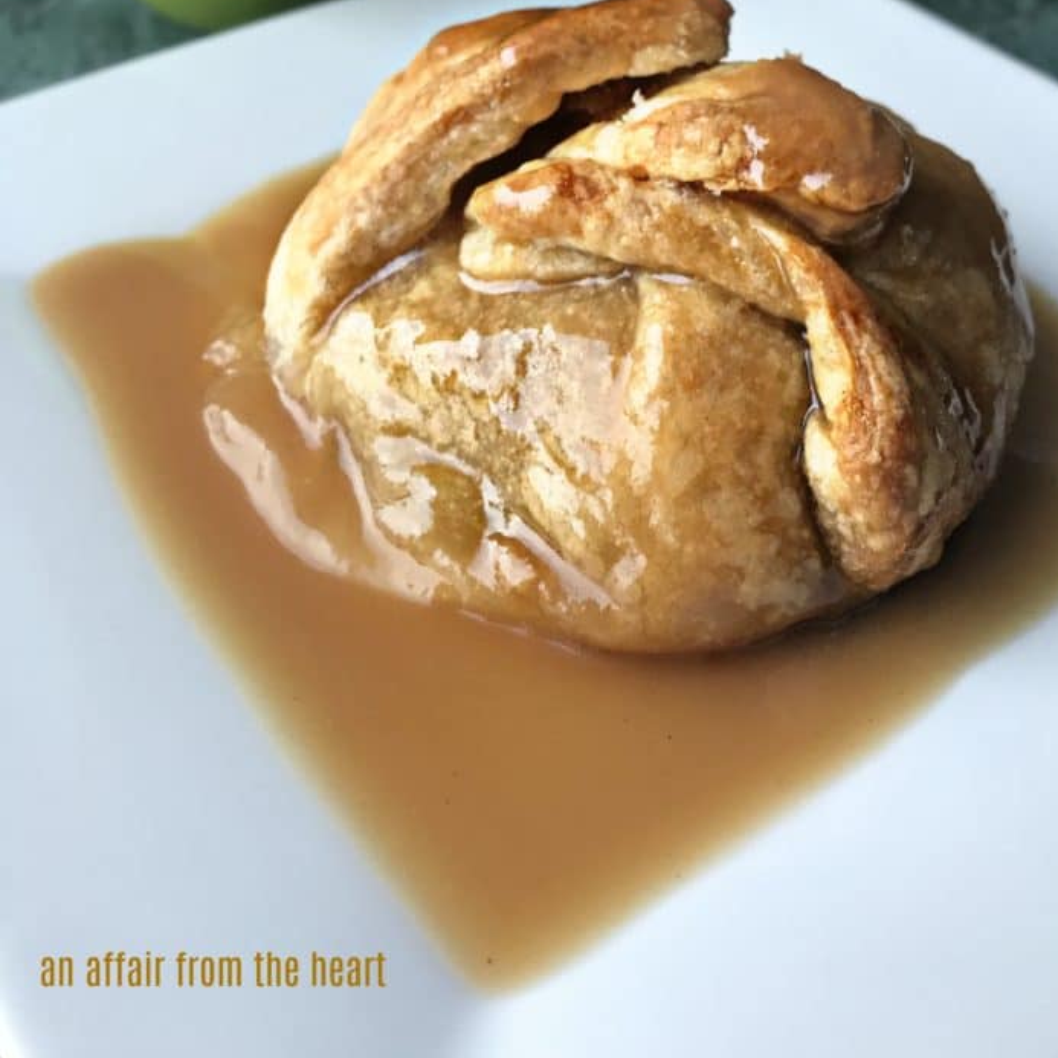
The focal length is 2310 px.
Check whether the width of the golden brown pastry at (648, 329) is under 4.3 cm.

nope

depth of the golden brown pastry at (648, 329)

30 cm

